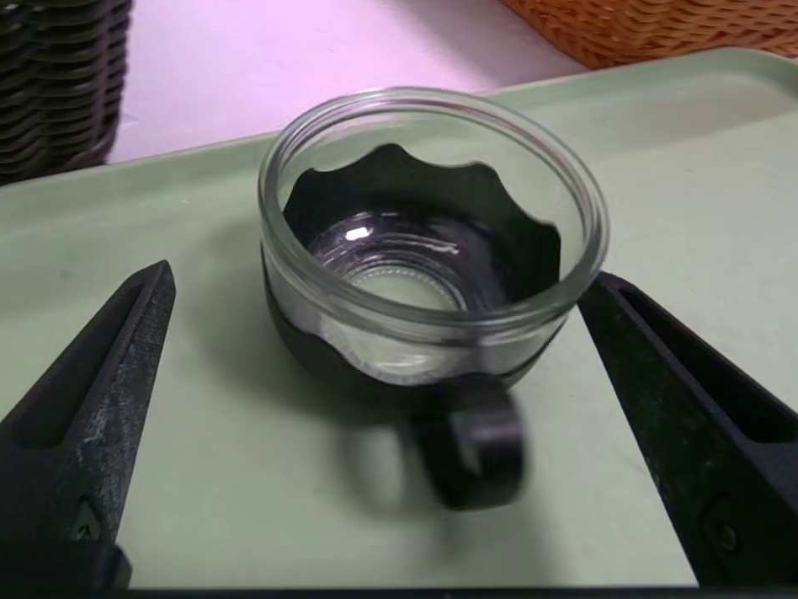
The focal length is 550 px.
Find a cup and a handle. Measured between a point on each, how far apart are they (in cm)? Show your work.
Cup: pixel (432, 210), depth ≈ 15.5 cm
Handle: pixel (470, 440), depth ≈ 11.9 cm
Gap in the image plane ≈ 5.6 cm
Depth gap = 15.5 − 11.9 = 3.6 cm
Distance = √(gap in the image plane² + depth gap²) = √(5.6² + 3.6²) = 6.7 cm
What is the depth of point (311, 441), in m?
0.136
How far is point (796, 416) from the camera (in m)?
0.076
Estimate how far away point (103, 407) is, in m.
0.080
